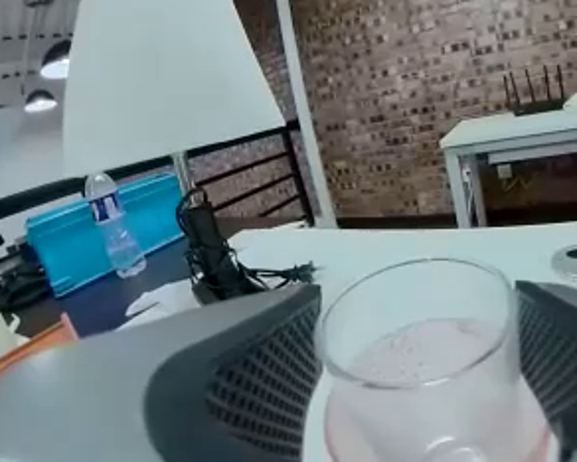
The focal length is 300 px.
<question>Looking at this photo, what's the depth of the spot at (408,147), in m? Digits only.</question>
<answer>1.879</answer>
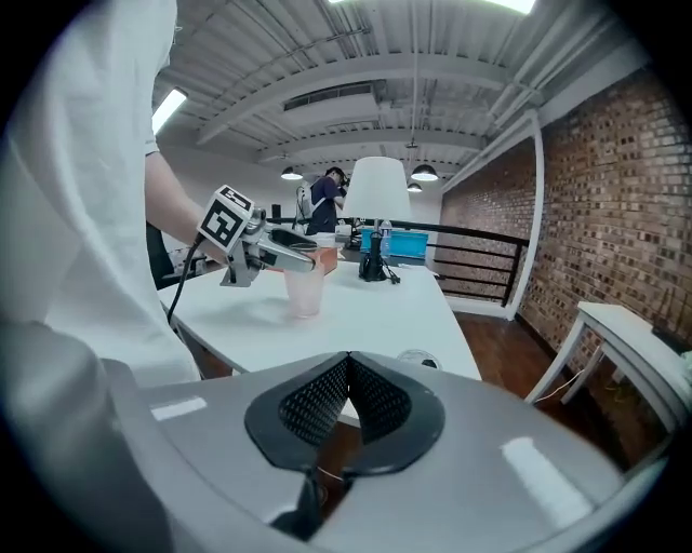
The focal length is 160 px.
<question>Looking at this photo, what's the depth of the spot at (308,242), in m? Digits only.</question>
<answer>0.317</answer>
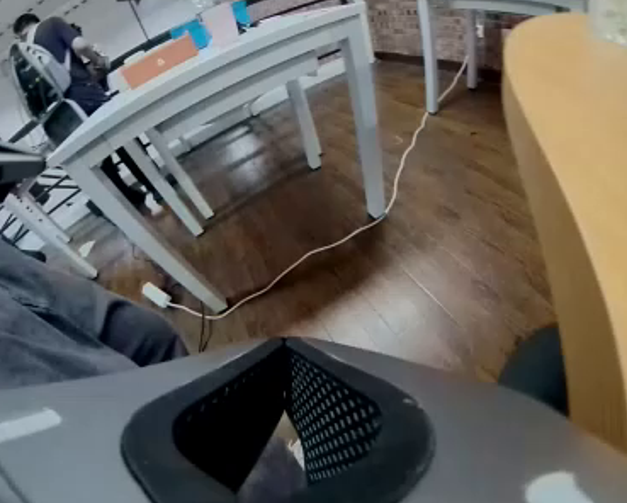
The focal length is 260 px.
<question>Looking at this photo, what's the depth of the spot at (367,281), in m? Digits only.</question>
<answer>0.933</answer>
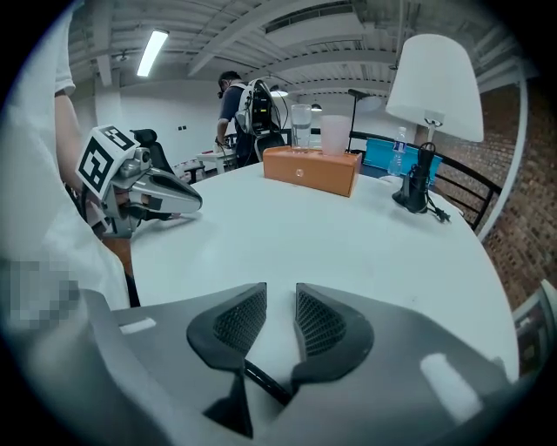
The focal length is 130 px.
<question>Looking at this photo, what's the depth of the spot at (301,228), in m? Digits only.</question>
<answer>0.186</answer>
